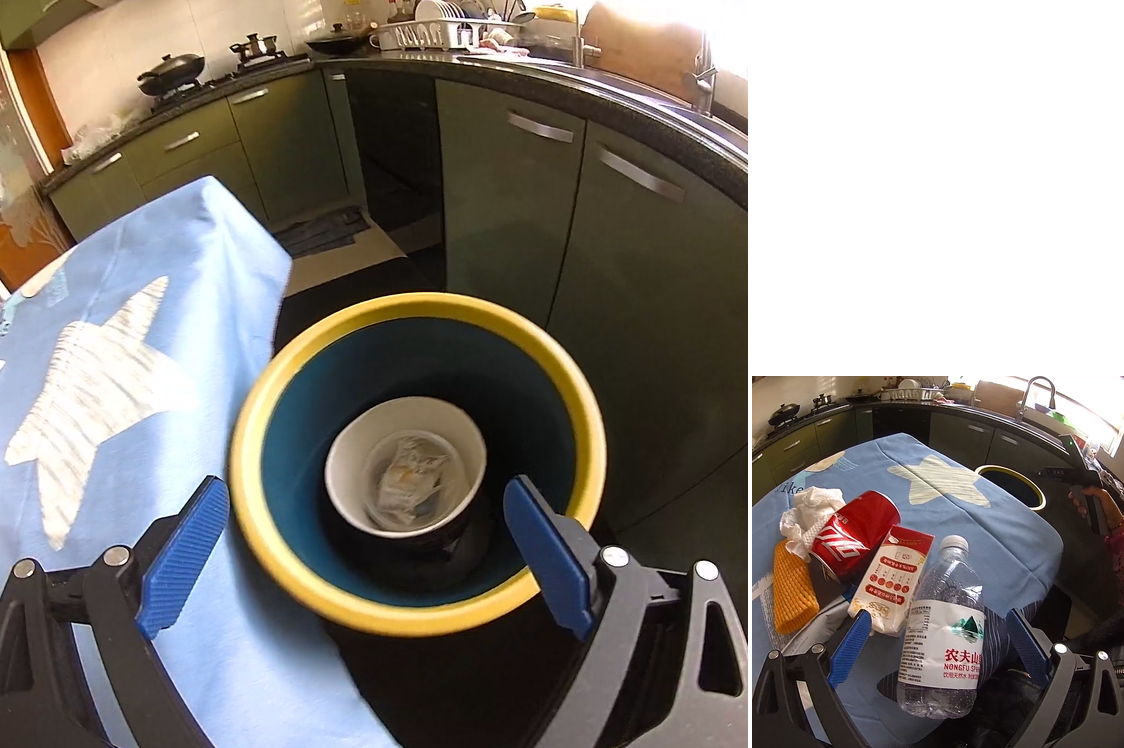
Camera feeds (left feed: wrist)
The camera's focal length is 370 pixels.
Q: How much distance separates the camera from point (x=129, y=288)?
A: approximately 28.1 centimeters
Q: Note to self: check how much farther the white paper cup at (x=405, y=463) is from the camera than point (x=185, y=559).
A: approximately 27.9 centimeters
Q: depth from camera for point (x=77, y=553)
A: approximately 13.7 centimeters
